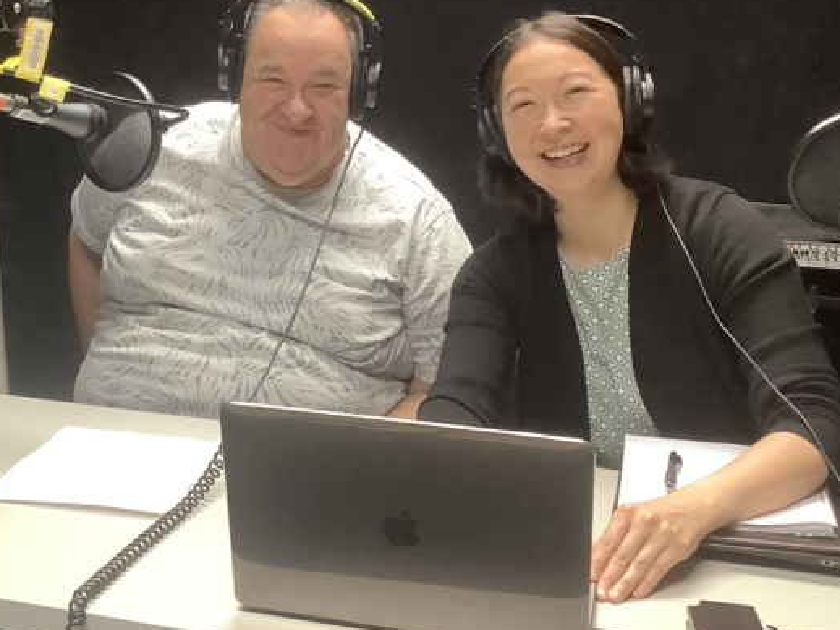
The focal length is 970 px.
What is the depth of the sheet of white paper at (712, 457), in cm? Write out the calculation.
Opposite edges: (620, 465), (834, 510)
Actual size across the line of sight ≈ 27.8 cm
Size in pixels = √((834 - 620)² + (510 - 465)²) = 219 px
Depth = focal length × actual size / size in pixels = 970 × 27.8 / 219 = 123.1 cm
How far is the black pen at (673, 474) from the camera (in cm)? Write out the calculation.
Opposite edges: (676, 451), (668, 493)
Actual size across the line of sight ≈ 5.5 cm
Size in pixels = √((676 - 668)² + (493 - 451)²) = 43 px
Depth = focal length × actual size / size in pixels = 970 × 5.5 / 43 = 124.1 cm
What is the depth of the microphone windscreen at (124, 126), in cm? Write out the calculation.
Opposite edges: (117, 72), (117, 193)
Actual size across the line of sight ≈ 16.1 cm
Size in pixels = 193 - 72 = 121 px
Depth = focal length × actual size / size in pixels = 970 × 16.1 / 121 = 129.1 cm
